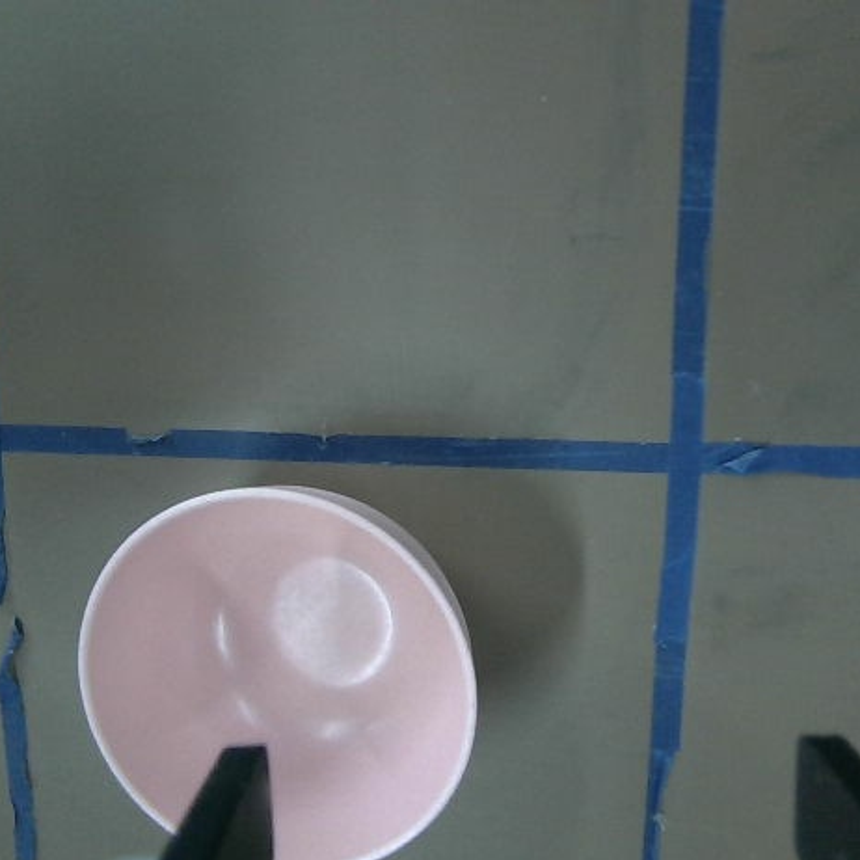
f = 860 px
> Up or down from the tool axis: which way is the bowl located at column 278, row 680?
down
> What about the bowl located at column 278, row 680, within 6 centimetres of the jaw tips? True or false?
false
